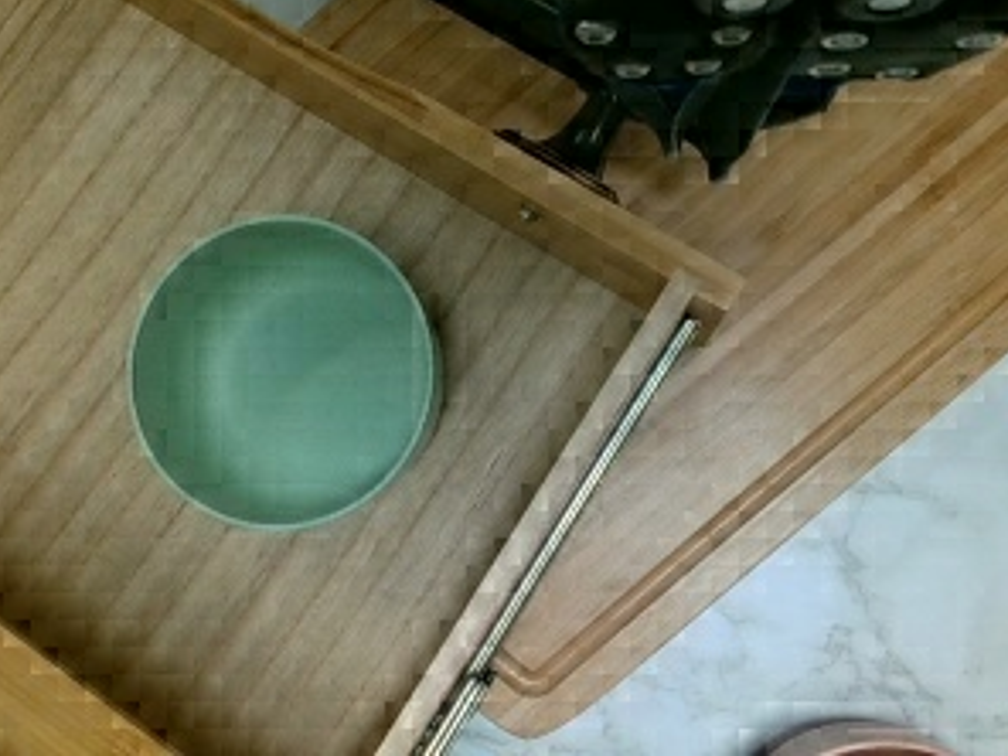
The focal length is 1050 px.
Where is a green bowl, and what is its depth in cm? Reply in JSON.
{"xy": [284, 376], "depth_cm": 42.0}
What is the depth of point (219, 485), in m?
0.396
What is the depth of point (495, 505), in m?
0.413
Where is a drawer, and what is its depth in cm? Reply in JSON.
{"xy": [15, 195], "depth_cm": 45.0}
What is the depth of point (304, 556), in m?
0.418
